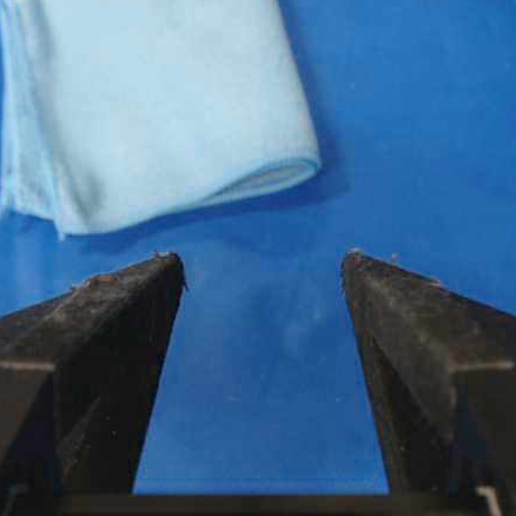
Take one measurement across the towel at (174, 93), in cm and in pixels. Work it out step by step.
Actual size ~ 14.8 cm
Edge pixels: (3, 117), (298, 77)
Size in pixels = sqrt((298 - 3)**2 + (117 - 77)**2) = 298 px
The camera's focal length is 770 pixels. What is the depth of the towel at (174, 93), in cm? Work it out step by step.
Distance from the camera = focal length * actual size / size in pixels = 770 * 14.8 / 298 = 38.2 cm
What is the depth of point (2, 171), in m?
0.364
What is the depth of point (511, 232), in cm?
34.1
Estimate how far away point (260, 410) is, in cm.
30.8
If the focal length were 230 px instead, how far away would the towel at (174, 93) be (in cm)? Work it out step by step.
Distance from the camera = focal length * actual size / size in pixels = 230 * 14.8 / 298 = 11.4 cm
